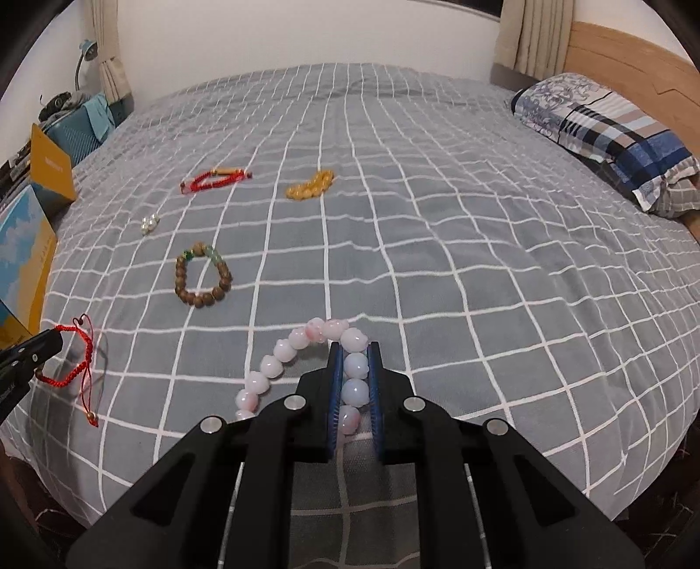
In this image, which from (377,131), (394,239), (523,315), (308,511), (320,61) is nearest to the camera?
(308,511)

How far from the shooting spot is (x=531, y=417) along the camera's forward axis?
11.8 cm

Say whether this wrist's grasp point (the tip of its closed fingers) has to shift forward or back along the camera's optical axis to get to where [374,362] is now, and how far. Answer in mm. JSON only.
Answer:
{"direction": "back", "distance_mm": 25}

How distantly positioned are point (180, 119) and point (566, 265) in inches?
41.17

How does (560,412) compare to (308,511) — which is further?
(560,412)

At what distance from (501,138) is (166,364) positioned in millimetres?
705

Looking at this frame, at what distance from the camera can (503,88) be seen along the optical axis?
0.825 metres

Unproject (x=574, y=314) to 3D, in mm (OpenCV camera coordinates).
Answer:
(182, 24, 171)

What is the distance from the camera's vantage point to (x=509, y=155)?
389mm

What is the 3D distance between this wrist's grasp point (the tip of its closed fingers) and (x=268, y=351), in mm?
59

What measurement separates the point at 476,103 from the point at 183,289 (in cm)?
97.6

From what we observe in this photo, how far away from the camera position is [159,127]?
60.4 cm

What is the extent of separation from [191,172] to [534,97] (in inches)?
38.34

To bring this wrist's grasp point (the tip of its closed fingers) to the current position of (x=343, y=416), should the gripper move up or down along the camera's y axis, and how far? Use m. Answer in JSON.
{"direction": "down", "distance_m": 0.023}

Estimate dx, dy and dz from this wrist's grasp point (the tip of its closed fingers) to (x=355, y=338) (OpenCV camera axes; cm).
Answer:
(-0.2, -1.1, -0.2)

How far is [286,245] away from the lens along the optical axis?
0.214 metres

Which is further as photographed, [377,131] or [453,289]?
[377,131]

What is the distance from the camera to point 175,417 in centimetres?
11.0

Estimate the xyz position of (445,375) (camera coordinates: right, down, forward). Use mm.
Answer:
(52, 53, 147)

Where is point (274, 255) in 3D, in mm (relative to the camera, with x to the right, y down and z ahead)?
(-66, -24, 206)

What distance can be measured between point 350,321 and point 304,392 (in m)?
0.088

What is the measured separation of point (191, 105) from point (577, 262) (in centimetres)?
114.3

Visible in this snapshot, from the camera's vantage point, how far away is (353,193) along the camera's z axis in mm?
264

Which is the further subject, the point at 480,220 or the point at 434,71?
the point at 434,71

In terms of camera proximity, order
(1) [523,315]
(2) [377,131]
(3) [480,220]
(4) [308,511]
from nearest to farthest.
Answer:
(4) [308,511]
(1) [523,315]
(3) [480,220]
(2) [377,131]

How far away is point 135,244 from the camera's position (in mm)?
214

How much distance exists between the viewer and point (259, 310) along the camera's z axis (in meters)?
0.170
